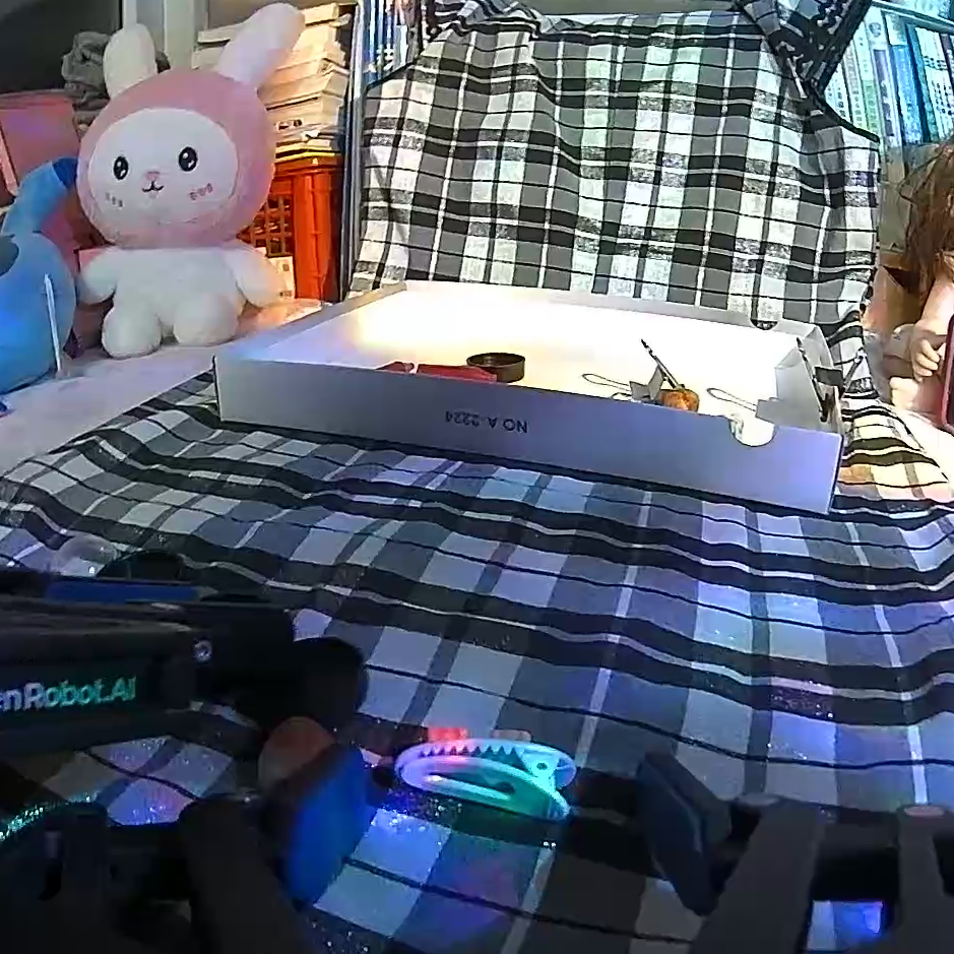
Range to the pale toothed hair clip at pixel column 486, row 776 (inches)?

about 6.5in

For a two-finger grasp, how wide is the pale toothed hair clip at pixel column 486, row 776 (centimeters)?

about 1.5cm

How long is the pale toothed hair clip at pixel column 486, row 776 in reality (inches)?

about 1.5in

